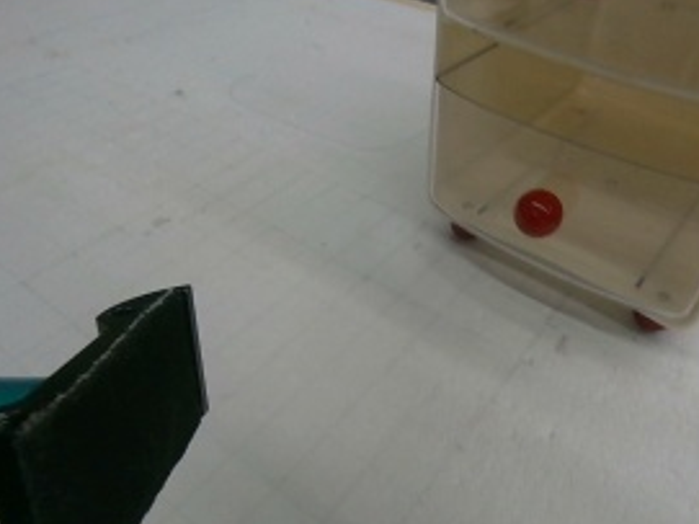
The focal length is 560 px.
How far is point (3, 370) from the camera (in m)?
0.210
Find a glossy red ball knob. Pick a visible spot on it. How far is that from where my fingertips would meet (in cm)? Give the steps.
Where the fingertips would meet: at (451, 316), depth ≈ 11.2 cm
Glossy red ball knob: at (537, 210), depth ≈ 19.5 cm
Ahead = object depth - fingertip depth = 19.5 - 11.2 = 8.3 cm
Right of the fingertips ≈ 3.7 cm
Down from the fingertips ≈ -3.2 cm
Straight-line distance = √(ahead² + right² + down²) = √(8.3² + 3.7² + (-3.2)²) = 9.6 cm
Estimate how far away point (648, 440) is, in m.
0.195
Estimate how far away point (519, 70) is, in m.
0.198
